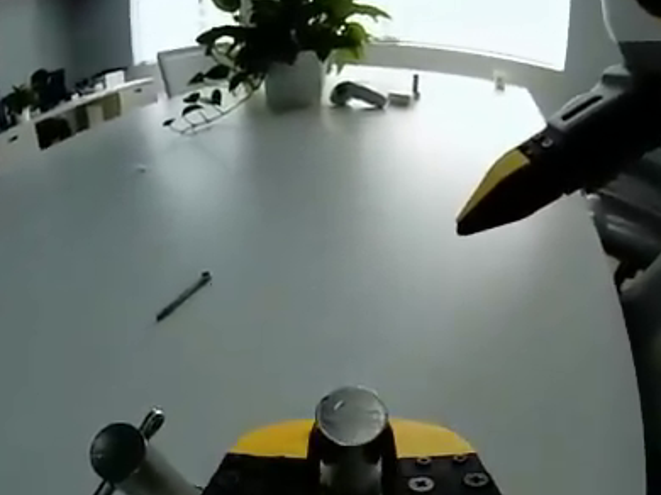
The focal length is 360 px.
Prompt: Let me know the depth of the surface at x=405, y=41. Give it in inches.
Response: 80.3 inches.

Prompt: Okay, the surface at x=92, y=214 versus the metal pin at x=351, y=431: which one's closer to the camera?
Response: The metal pin at x=351, y=431.

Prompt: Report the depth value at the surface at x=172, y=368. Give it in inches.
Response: 7.0 inches.

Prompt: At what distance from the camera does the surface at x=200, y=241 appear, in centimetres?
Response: 28.7 centimetres.

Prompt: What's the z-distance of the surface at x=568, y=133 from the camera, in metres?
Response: 0.132 metres.

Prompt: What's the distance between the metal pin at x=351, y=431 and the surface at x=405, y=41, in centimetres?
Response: 245.6 centimetres.

